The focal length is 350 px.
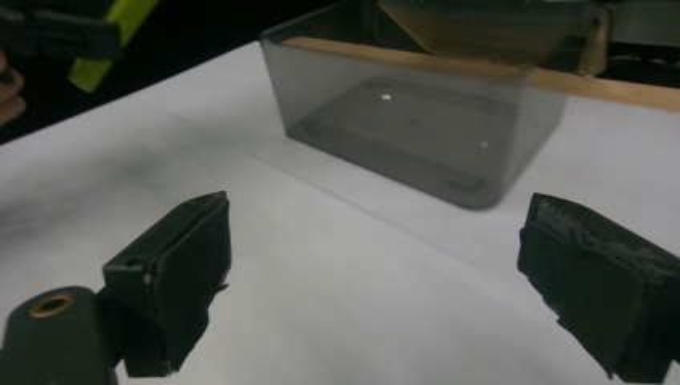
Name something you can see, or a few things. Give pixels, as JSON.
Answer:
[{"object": "clear plastic box", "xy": [417, 121]}]

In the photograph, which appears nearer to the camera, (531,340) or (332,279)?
(531,340)

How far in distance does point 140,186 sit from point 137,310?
31.1cm

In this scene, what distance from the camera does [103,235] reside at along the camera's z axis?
0.284 meters

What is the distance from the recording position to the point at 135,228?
0.284 meters

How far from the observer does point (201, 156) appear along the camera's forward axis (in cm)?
35.7

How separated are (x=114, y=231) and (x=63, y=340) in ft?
0.903

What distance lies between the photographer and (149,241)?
0.220 ft

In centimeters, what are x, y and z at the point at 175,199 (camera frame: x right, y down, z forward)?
(-14.4, 0.7, 30.6)

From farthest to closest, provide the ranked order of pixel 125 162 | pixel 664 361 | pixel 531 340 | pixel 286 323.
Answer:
pixel 125 162, pixel 286 323, pixel 531 340, pixel 664 361

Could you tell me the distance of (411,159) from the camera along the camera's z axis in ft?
0.843

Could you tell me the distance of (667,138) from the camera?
27.9 centimetres

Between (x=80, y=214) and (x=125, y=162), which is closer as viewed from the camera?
(x=80, y=214)

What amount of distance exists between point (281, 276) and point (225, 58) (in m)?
0.487

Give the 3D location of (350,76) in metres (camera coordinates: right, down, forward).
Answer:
(0.008, -0.083, 0.251)

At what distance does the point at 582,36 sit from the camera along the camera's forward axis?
0.828ft

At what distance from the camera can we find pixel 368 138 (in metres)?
0.276

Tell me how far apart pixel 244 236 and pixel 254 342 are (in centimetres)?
8.6
